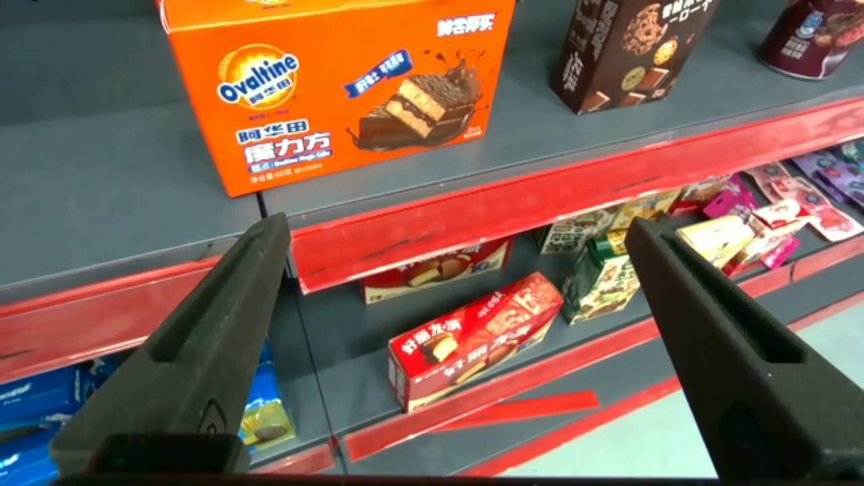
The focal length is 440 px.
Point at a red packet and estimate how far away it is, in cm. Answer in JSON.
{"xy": [473, 338], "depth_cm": 52.6}
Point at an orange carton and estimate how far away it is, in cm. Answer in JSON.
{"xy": [338, 88], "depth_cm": 23.2}
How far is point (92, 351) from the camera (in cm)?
23.3
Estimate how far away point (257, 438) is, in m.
0.496
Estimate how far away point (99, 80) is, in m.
0.315
